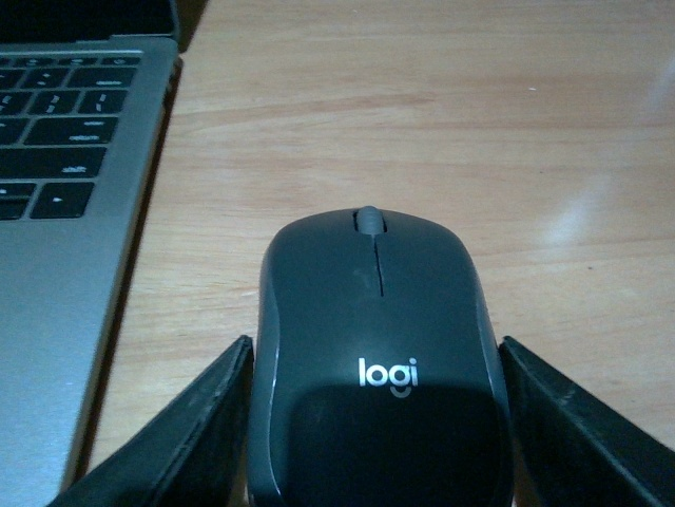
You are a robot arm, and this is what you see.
Q1. What is the distance between the spot at pixel (x=271, y=442) and the mouse @ (x=374, y=364), measured point to point in m? Just the number.
A1. 0.024

